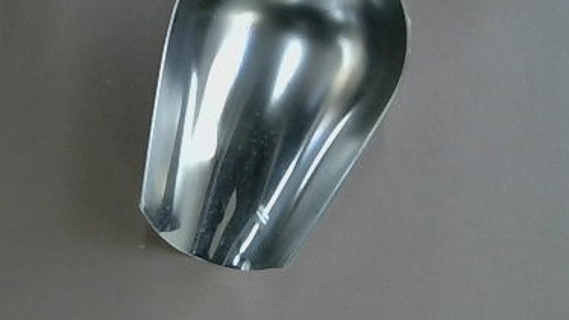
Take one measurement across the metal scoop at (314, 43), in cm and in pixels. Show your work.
Physical size ≈ 9.8 cm
Endpoints: (172, 17), (404, 60)
Size in pixels = √((404 − 172)² + (60 − 17)²) = 236 px
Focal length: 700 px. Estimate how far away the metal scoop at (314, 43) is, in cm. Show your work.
Distance from the camera = focal length × physical size / size in pixels = 700 × 9.8 / 236 = 29.1 cm
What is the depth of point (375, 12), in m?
0.292
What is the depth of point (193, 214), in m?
0.309
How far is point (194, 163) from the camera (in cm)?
30.5
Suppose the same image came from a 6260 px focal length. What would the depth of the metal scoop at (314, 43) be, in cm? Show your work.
Distance from the camera = focal length × physical size / size in pixels = 6260 × 9.8 / 236 = 259.9 cm
